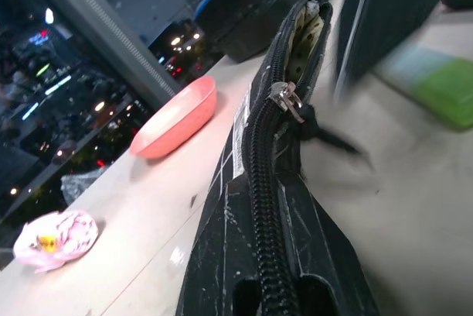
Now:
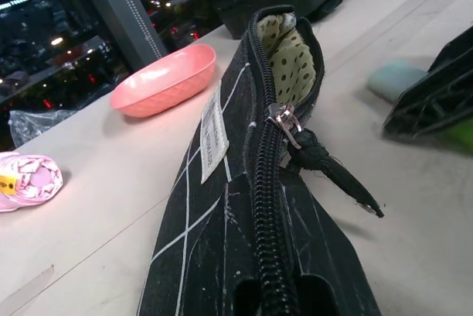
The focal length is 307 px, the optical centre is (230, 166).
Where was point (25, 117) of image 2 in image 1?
[75, 180]
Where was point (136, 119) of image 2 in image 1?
[156, 160]
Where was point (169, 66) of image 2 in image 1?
[178, 104]
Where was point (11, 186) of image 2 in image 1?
[52, 244]
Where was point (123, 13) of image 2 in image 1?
[137, 67]
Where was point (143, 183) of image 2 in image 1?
[161, 219]
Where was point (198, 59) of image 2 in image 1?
[203, 91]
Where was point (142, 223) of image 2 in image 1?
[160, 257]
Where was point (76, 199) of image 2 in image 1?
[109, 245]
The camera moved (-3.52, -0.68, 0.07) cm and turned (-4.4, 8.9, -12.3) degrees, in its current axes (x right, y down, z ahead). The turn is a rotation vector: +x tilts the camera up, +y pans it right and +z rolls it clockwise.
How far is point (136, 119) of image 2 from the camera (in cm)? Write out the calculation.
Same point in image 1: (156, 160)
Lens distortion: small
With the camera's turn undone = (156, 160) rotated by (4.4, -8.9, 12.3) degrees = (109, 114)
Shift in x = 109 - 136 = -27 px
Pixels from centre = 109 - 230 = -121 px
Depth = (focal length * move right - pixels from centre * move ahead) / shift = (307 * (-3.52) - (-121) * 0.07) / (-27) = (-1080.64 - (-8.47)) / (-27) = -1072.17 / (-27) = 39.7 cm
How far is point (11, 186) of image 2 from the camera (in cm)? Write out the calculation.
Same point in image 1: (52, 244)
Lens distortion: small
With the camera's turn undone = (52, 244) rotated by (4.4, -8.9, 12.3) degrees = (-27, 178)
Shift in x = -27 - 11 = -38 px
Pixels from centre = -27 - 230 = -257 px
Depth = (focal length * move right - pixels from centre * move ahead) / shift = (307 * (-3.52) - (-257) * 0.07) / (-38) = (-1080.64 - (-17.99)) / (-38) = -1062.65 / (-38) = 28.0 cm
